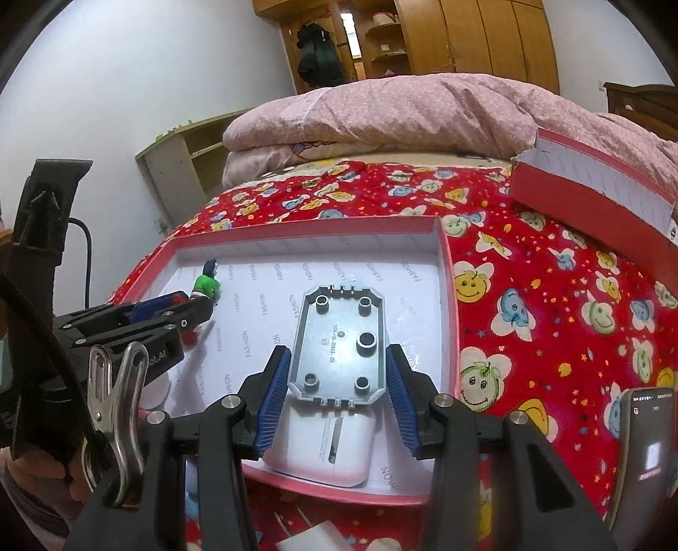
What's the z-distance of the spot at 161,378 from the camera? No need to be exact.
6 in
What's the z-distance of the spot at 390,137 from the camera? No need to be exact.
21 in
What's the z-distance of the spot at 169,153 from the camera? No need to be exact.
39 in
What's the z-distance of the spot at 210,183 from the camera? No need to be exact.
53 in
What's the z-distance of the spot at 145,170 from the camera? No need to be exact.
42 in
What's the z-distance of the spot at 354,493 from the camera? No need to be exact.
3 in
